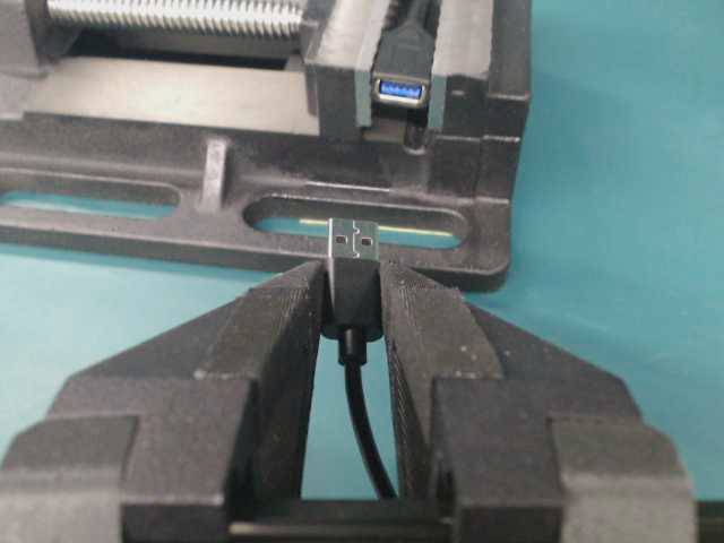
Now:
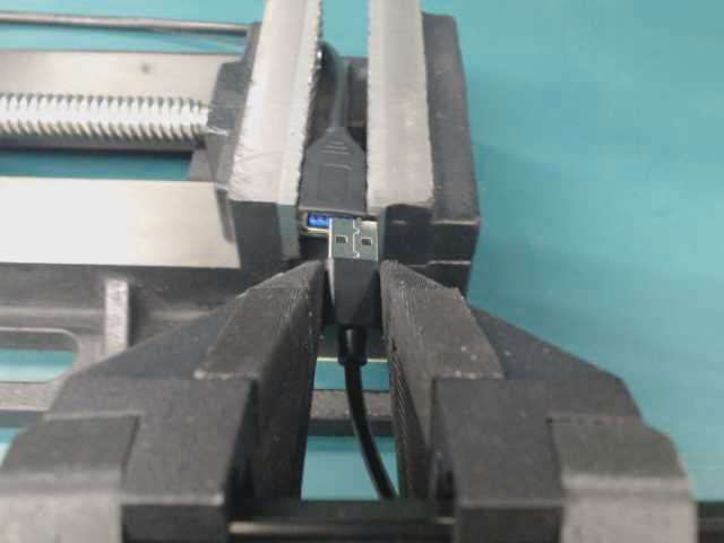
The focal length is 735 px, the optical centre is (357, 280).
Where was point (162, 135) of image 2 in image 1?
[264, 31]
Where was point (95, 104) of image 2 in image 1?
[210, 4]
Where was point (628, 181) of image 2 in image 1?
[687, 109]
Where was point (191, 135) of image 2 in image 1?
[288, 33]
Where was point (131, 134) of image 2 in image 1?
[238, 29]
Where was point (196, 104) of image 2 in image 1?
[294, 6]
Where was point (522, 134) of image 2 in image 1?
[591, 69]
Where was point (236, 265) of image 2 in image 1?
[316, 132]
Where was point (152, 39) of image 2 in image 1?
out of view
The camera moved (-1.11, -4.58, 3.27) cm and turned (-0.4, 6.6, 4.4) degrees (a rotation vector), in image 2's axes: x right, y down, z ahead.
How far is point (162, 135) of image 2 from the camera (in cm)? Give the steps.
Match in image 1: (264, 31)
Lens distortion: small
Corrected for the turn = (264, 31) rotated by (0.4, -6.6, -4.4) degrees = (156, 31)
Shift in y = 31 - 135 = -104 px
Pixels from centre = 31 - 280 = -249 px
Depth = (focal length × move down - pixels from centre × move ahead) / shift = (735 × (-4.58) - (-249) × 3.27) / (-104) = (-3366.3 - (-814.23)) / (-104) = -2552.07 / (-104) = 24.5 cm
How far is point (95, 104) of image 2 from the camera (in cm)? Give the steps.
Match in image 1: (210, 4)
Lens distortion: small
Corrected for the turn = (210, 4) rotated by (0.4, -6.6, -4.4) degrees = (97, 5)
Shift in y = 5 - 104 = -99 px
Pixels from centre = 5 - 280 = -275 px
Depth = (focal length × move down - pixels from centre × move ahead) / shift = (735 × (-4.58) - (-275) × 3.27) / (-99) = (-3366.3 - (-899.25)) / (-99) = -2467.05 / (-99) = 24.9 cm
